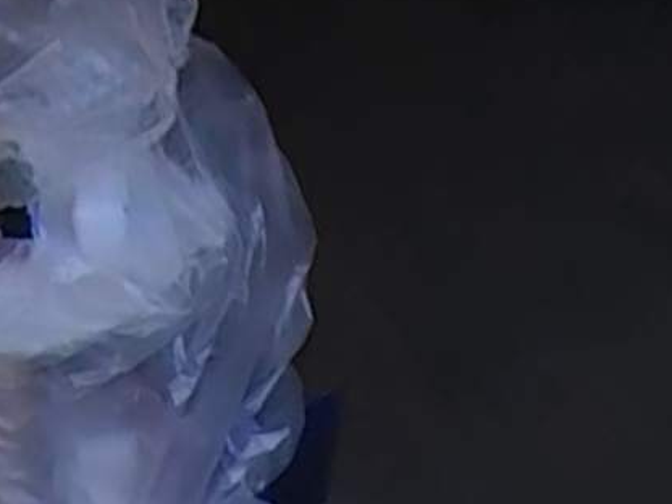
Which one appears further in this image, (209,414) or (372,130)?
(372,130)

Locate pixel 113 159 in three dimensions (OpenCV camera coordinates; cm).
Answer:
(-9.3, -3.9, 51.2)

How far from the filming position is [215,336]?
1.731ft

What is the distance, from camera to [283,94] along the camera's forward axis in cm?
147.0

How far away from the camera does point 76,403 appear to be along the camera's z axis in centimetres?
48.8

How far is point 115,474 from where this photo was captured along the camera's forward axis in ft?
1.886

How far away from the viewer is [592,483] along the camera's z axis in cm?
108.7

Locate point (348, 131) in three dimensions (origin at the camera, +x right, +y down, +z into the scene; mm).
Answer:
(15, -157, 1609)

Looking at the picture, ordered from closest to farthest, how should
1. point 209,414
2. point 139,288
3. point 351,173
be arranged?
point 139,288 < point 209,414 < point 351,173

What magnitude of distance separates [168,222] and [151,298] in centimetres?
4.4

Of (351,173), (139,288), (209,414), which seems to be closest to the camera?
(139,288)

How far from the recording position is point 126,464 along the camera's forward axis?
1.886ft

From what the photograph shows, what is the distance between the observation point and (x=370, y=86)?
5.331 ft

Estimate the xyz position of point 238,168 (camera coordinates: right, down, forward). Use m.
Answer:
(-0.044, -0.037, 0.544)

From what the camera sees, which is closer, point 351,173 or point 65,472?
point 65,472

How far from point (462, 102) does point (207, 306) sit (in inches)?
51.91

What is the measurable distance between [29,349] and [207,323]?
0.261ft

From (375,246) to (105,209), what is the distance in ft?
4.089

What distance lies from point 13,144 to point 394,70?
3.787ft

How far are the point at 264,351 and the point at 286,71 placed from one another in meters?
0.952

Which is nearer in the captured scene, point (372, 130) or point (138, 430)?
point (138, 430)

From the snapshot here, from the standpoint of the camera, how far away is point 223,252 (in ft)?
1.684

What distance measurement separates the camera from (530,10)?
5.873ft
